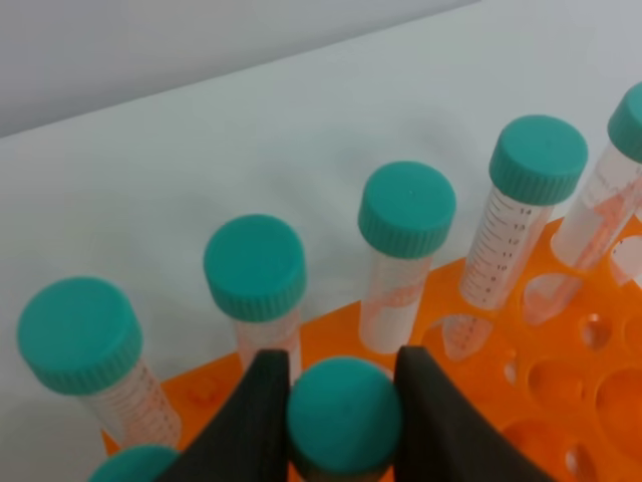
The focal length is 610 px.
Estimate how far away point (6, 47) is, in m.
0.306
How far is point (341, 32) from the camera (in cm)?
39.4
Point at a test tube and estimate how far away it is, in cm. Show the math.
Location: (343, 417)
Edge pixels: (287, 419), (401, 419)
Span in the image = 401 - 287 = 114 px
Real span ≈ 1.9 cm
Distance from the camera = focal length × real span / span in the image = 610 × 1.9 / 114 = 10.2 cm
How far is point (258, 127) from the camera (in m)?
0.347
